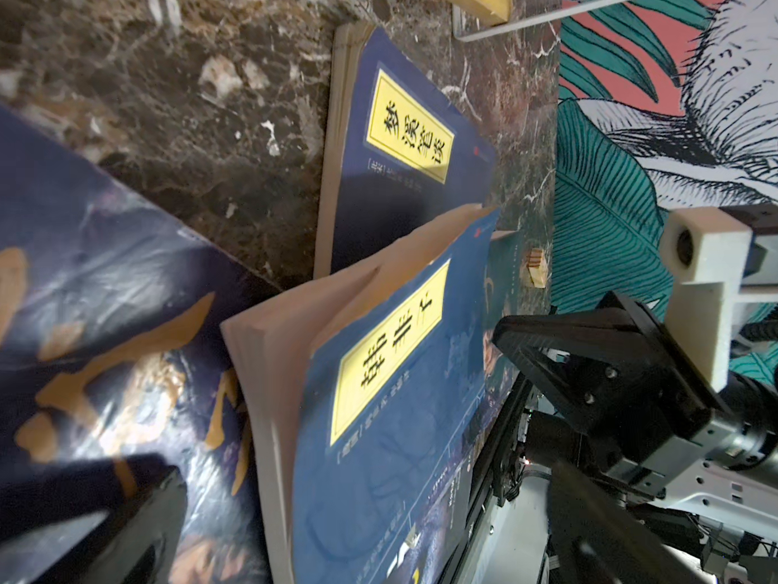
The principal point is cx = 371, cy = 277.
### where is the navy book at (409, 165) relative to the camera? answer as x, y, z in cm, using x right, y down, z forward.
2.6, -5.4, 20.8

### What is the vector from the point where the gripper's fingertips close together to the yellow label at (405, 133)? Camera axes: x right, y down, z forward. Unit: cm.
2.3, -11.8, 10.4

